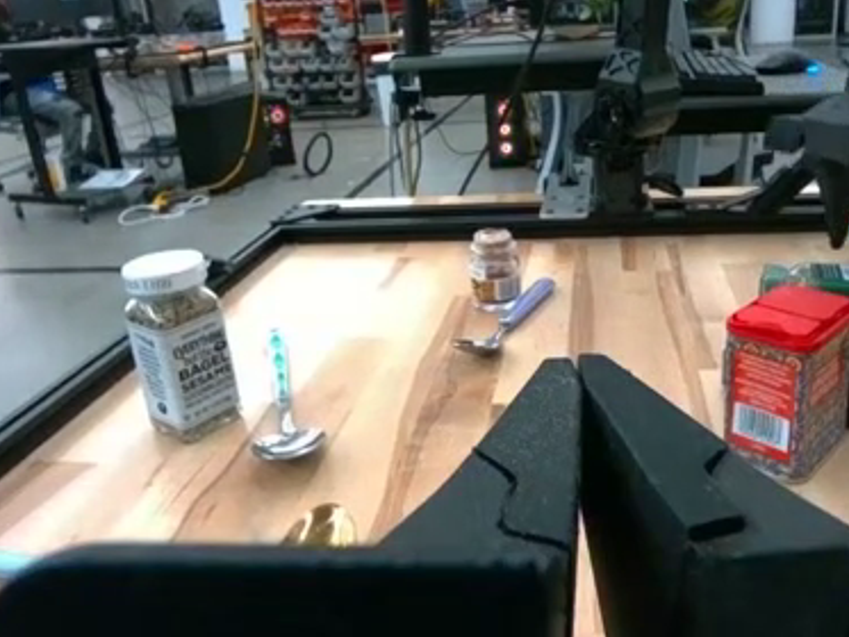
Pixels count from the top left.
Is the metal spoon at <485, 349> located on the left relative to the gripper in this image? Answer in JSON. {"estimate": true}
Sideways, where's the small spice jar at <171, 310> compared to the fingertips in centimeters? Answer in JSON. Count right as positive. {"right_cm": -20.4}
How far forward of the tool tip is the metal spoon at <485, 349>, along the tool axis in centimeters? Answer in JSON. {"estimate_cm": 37.1}
